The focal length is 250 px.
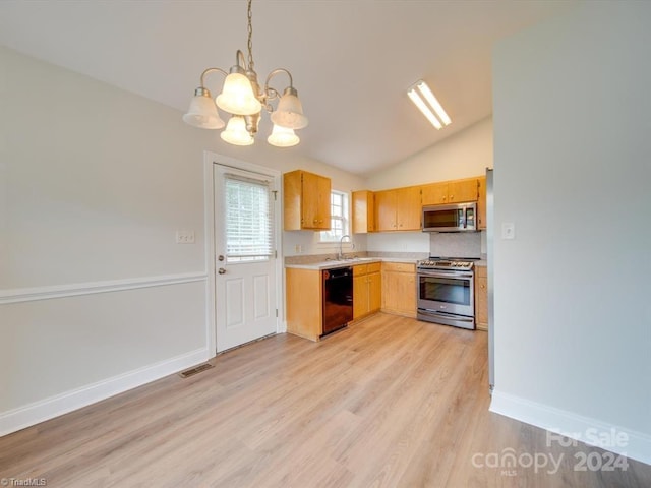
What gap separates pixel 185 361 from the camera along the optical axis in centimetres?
261

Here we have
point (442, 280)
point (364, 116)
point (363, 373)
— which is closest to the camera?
point (363, 373)

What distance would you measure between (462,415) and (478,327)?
2106 millimetres

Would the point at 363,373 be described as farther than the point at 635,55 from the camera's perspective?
Yes

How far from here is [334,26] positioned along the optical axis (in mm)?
1931

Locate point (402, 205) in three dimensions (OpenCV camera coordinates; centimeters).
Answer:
(138, -68, 456)

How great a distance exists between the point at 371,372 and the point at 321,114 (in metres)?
2.85

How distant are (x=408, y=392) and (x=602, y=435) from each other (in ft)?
3.85

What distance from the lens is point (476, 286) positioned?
143 inches

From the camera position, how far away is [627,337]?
1559mm

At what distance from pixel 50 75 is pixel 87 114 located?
29cm

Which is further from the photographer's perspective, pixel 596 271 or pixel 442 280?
pixel 442 280

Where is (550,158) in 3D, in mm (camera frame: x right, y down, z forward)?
(1567, -598, 1770)

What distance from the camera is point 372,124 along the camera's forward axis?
340 cm

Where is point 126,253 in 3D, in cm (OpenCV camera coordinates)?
(-175, 8, 224)

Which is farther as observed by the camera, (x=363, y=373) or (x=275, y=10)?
(x=363, y=373)

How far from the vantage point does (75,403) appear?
198 centimetres

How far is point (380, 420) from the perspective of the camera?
5.97 ft

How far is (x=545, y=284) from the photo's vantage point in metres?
1.79

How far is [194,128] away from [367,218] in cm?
311

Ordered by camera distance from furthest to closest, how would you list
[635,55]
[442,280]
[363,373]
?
[442,280] → [363,373] → [635,55]

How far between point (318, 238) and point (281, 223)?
86 centimetres

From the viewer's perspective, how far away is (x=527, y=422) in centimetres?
181
